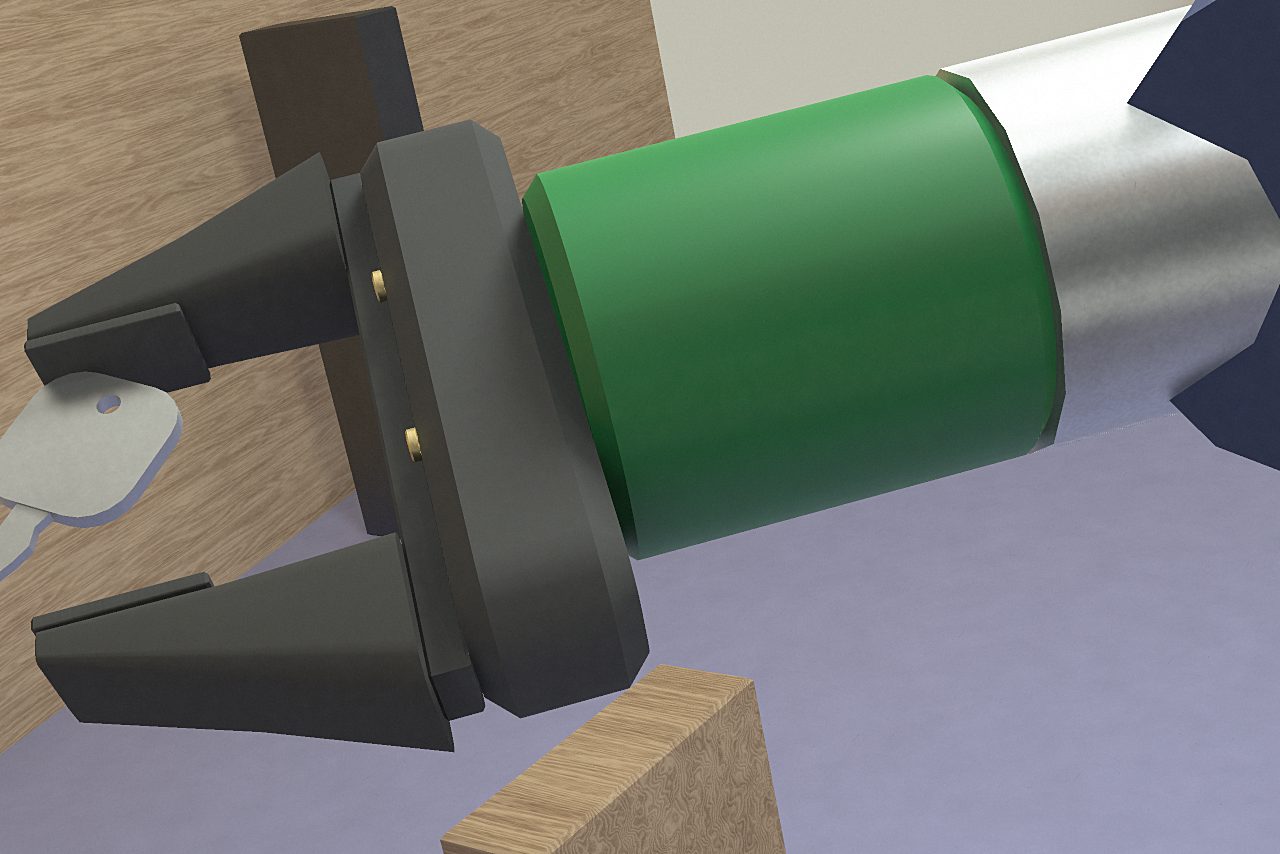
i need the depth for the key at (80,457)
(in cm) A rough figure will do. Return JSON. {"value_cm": 27}
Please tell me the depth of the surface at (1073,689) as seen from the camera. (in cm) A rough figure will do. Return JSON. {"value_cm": 217}
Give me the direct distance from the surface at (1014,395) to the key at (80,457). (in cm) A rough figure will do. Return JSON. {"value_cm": 14}
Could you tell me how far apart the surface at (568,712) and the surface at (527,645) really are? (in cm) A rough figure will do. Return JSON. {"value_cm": 218}
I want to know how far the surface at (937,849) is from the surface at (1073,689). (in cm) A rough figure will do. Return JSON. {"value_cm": 38}
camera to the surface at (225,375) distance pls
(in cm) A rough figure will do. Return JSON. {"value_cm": 313}
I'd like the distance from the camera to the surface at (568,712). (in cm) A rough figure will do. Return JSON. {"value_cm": 238}
